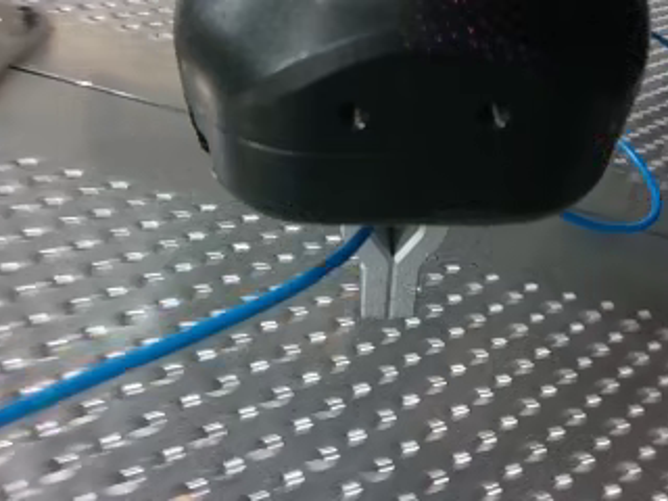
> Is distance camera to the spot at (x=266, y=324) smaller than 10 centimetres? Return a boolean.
False
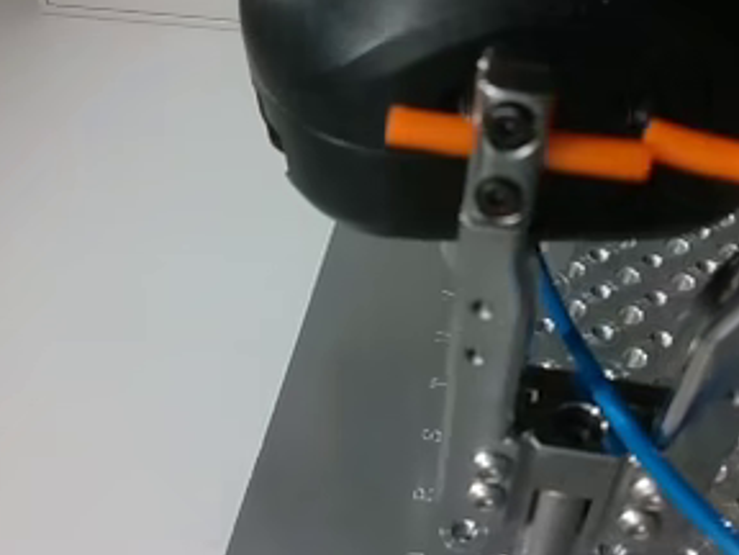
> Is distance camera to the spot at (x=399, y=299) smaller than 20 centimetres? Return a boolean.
False
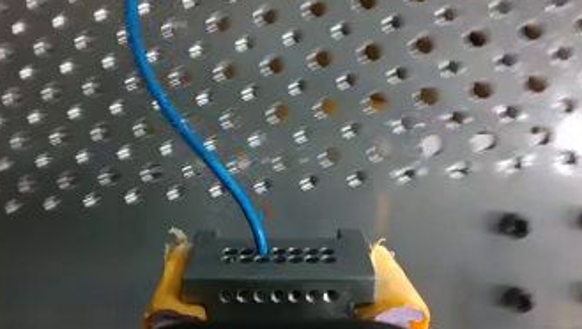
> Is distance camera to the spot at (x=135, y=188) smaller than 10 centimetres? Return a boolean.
False
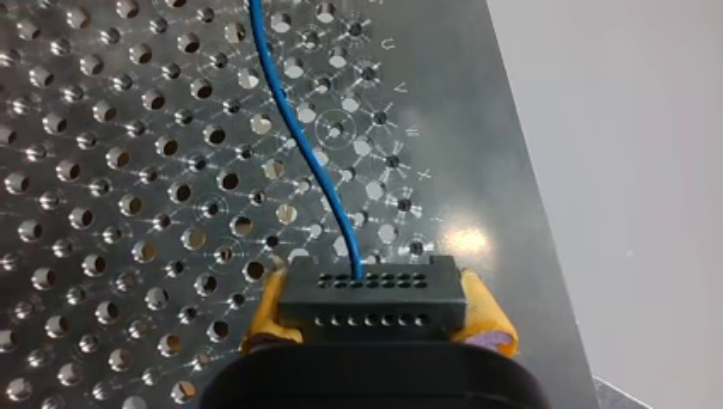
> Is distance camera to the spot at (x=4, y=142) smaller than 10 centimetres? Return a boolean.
False
